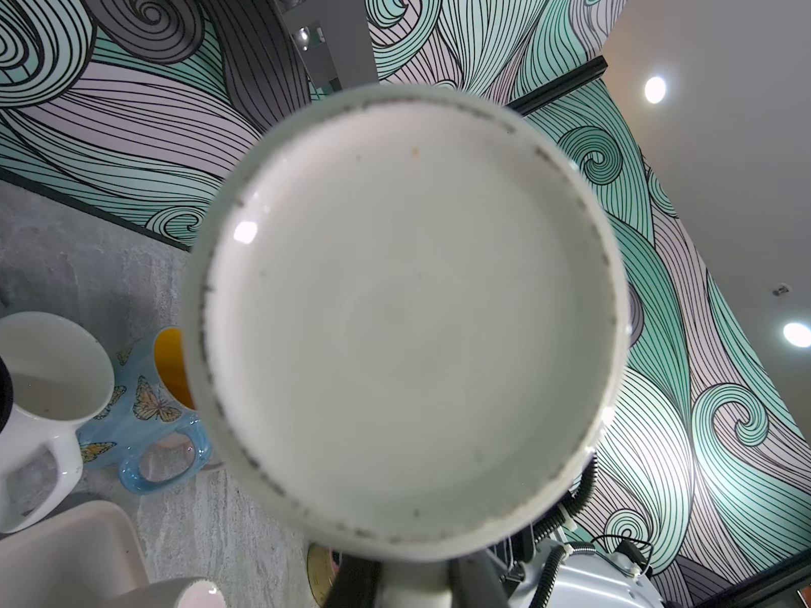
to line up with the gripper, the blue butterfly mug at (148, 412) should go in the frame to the right.
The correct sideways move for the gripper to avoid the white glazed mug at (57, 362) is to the right.
